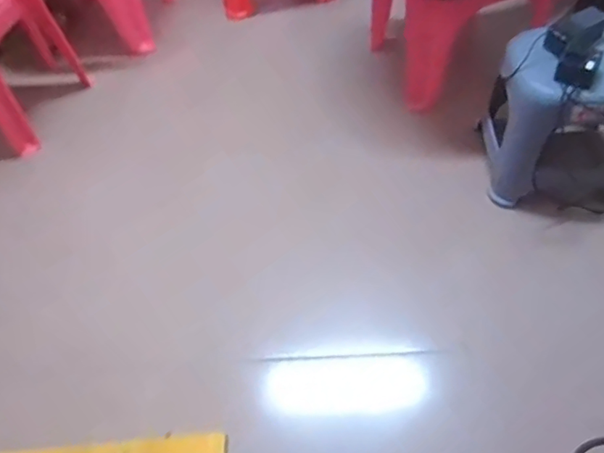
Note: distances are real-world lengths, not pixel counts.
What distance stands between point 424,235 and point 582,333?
0.458 meters

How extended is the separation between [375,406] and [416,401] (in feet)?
0.363

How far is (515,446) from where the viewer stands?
134.7 cm

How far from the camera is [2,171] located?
1530 mm

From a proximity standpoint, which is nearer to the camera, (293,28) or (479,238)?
(479,238)

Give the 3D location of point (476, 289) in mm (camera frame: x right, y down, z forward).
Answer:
(462, 165, 1375)

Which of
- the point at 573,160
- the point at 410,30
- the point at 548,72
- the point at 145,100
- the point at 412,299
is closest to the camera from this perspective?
the point at 548,72

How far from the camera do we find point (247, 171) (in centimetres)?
148.0

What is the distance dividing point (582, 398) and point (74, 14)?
200.9 cm

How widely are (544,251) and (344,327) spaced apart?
1.858 feet

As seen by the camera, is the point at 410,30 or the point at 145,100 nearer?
the point at 410,30

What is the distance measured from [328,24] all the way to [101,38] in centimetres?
83.3

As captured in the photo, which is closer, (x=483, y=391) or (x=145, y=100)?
(x=483, y=391)

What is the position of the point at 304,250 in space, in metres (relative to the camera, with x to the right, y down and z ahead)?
(0.011, 0.066, 1.496)

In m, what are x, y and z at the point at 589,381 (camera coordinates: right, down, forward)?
(0.712, 0.384, 1.281)

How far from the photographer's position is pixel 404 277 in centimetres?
144.7

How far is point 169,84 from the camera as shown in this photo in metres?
1.725

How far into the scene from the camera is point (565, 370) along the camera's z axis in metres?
1.300

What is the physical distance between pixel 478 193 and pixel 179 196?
0.803 meters

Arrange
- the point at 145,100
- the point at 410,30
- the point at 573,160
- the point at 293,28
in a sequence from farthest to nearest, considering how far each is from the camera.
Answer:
the point at 293,28 → the point at 145,100 → the point at 410,30 → the point at 573,160

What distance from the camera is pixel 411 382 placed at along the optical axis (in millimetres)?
1423

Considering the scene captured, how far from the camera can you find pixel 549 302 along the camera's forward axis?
4.321 feet

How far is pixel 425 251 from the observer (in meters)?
1.418
